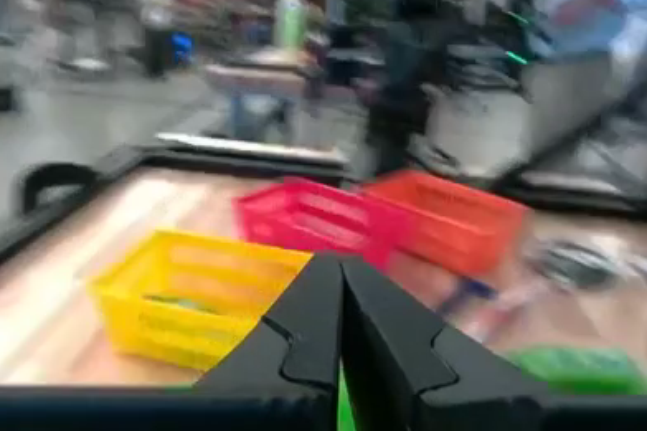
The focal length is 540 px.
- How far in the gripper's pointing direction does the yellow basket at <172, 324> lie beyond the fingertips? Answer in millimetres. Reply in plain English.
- The fingertips would draw even with the yellow basket at <172, 324> after a forward move of 223 mm.
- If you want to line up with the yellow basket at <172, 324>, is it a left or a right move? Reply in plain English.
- Relative to the end effector, the yellow basket at <172, 324> falls on the left.
